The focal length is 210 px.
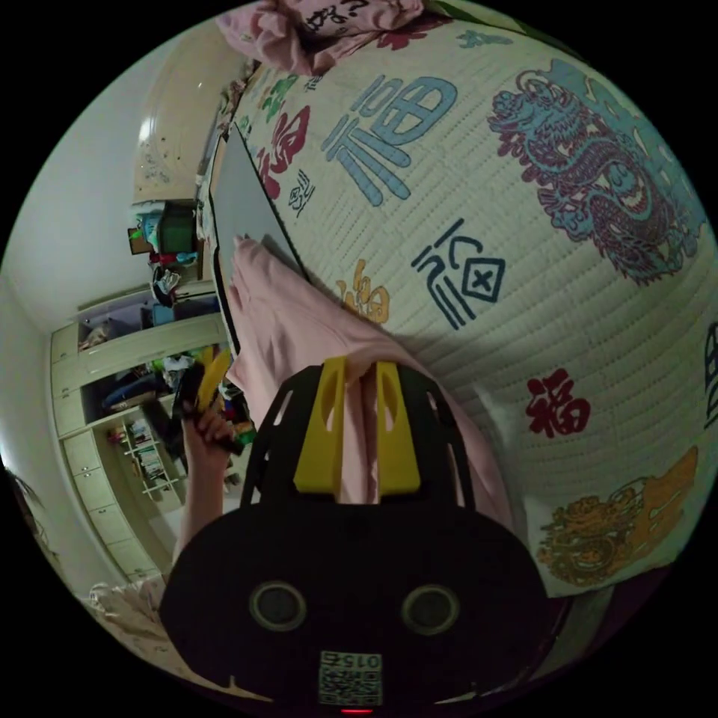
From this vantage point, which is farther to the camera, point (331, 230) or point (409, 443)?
point (331, 230)

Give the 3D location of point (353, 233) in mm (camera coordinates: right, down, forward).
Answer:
(-5, -115, 164)

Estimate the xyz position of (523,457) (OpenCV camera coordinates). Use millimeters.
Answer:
(116, 65, 112)

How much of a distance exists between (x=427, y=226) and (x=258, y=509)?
0.548 feet

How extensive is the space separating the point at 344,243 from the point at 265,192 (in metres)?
0.244

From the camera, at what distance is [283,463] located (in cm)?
6.5

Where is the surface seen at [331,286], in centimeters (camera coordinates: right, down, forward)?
(-2.8, -8.0, 20.6)

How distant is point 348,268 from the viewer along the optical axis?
0.181 meters

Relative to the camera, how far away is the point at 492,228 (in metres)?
0.089

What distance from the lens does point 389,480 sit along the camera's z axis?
0.060m

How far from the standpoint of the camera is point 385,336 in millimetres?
171

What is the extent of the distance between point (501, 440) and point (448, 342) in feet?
0.264

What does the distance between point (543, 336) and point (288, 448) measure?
0.448 feet

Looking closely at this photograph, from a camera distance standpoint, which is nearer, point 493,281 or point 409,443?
point 409,443

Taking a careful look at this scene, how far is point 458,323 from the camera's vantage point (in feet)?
0.412

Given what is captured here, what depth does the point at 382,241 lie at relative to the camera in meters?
0.147

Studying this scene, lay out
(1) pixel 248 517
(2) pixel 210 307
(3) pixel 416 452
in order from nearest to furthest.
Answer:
(1) pixel 248 517
(3) pixel 416 452
(2) pixel 210 307

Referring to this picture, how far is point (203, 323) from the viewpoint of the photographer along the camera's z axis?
2.205 metres

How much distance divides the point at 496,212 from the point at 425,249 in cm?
5.3

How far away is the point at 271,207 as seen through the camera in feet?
0.842

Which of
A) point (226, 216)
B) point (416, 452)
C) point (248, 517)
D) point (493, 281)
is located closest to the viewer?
point (248, 517)

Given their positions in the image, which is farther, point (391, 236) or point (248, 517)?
point (391, 236)

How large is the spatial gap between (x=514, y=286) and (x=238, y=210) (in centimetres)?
56.7
